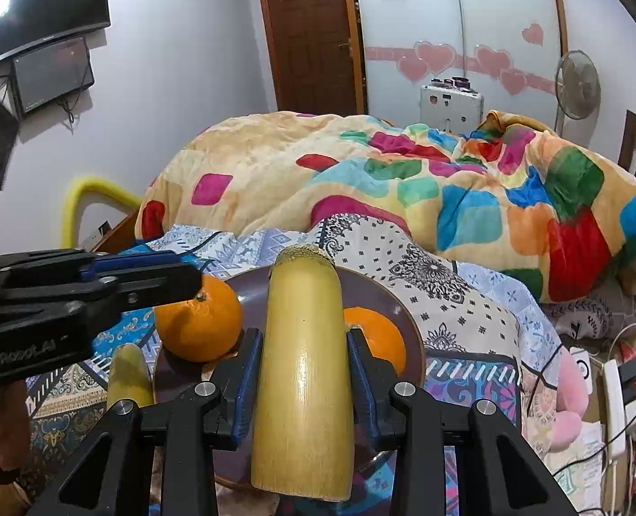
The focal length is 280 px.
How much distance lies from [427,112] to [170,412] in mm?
1659

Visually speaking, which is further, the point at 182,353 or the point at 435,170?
the point at 435,170

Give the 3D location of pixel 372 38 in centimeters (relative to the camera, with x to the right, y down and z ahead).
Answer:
(38.3, -145.4, 137.7)

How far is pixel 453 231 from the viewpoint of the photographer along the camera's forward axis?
0.409 meters

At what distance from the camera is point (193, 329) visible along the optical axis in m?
0.161

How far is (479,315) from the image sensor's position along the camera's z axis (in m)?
0.203

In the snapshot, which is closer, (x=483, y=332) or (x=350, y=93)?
(x=483, y=332)

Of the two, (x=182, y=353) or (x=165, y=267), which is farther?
(x=182, y=353)

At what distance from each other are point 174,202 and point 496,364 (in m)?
0.684

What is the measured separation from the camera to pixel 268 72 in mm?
2204

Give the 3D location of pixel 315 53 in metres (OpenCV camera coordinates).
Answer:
(0.013, -1.822, 1.977)

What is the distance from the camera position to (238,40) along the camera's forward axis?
176.1 cm

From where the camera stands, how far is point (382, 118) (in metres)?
1.723

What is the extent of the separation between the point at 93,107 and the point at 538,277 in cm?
165.3

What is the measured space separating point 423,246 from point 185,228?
0.407 metres

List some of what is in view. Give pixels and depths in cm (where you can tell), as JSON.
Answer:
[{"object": "fan", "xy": [577, 84]}, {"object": "wooden door", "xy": [314, 40], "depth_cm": 189.7}]

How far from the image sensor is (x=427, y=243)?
0.397 m

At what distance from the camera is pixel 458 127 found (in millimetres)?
1262
